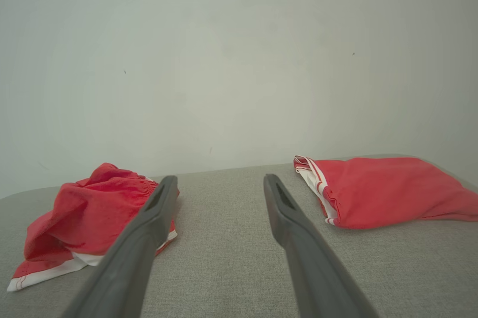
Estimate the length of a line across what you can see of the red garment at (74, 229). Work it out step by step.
True size ≈ 18.2 cm
Endpoints: (32, 284), (122, 169)
Apparent size = sqrt((122 - 32)^2 + (284 - 169)^2) = 146 px
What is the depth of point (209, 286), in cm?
22.7
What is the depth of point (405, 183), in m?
0.29
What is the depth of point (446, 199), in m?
0.26
